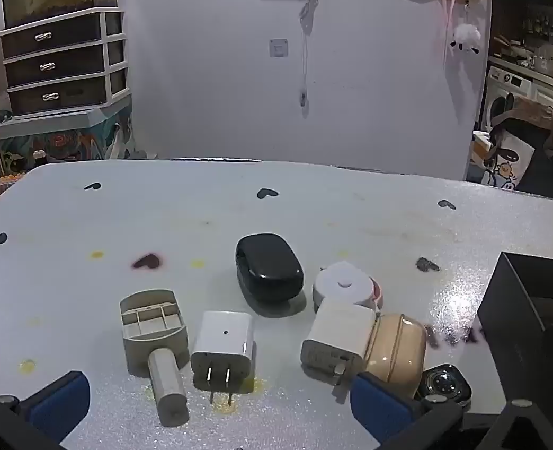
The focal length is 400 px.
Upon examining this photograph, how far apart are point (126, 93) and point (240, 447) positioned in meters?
1.143

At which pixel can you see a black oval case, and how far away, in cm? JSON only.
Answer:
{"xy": [268, 267], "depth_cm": 32.8}

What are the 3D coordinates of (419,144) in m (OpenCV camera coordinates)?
(0.478, -0.276, 1.237)

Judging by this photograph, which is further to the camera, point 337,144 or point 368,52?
point 337,144

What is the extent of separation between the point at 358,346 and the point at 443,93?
1.137m

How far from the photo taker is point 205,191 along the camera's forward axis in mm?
516

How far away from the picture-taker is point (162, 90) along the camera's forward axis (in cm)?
117.6

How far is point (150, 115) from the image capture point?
1.213m

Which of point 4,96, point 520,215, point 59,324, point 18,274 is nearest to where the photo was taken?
point 59,324

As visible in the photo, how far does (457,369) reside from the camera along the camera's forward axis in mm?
266

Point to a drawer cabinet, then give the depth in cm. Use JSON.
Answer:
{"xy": [61, 60], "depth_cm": 89.5}

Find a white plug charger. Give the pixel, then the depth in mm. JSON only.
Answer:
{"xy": [223, 347], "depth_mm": 254}

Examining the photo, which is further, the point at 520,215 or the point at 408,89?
the point at 408,89

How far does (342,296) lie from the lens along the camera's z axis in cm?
31.0

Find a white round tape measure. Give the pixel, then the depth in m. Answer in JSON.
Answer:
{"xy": [345, 285], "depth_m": 0.321}

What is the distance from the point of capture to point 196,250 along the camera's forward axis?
0.397 meters

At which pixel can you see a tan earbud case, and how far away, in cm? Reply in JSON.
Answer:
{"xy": [395, 354], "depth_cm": 23.6}

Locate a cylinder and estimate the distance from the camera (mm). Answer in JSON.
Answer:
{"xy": [168, 389], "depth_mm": 226}

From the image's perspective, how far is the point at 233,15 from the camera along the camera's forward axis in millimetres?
1061

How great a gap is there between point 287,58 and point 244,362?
3.483ft

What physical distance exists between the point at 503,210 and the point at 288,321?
416 mm

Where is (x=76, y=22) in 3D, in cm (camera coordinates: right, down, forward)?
(-49.8, -56.1, 85.4)

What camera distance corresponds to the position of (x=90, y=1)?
0.842 m
